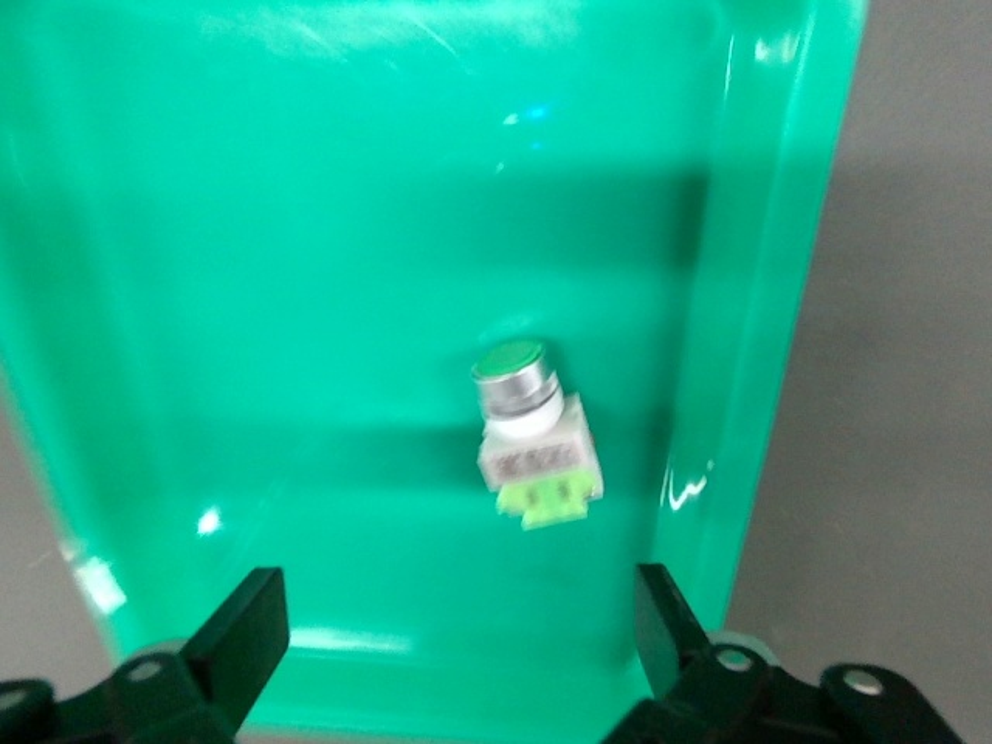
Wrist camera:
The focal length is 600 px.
Before grasping the green tray at (281, 213), what lateral and vertical alignment move is needed? Reply in plain English. For the TCP to aim directly at the green tray at (281, 213), the required in-plane correction is 0.067 meters left and 0.116 meters up.
Tell me the along-axis distance from the gripper's tips to the green tray at (281, 213). Reply in plain English. Looking down the gripper's axis, the fingertips are behind the green tray at (281, 213) by 0.056 meters.
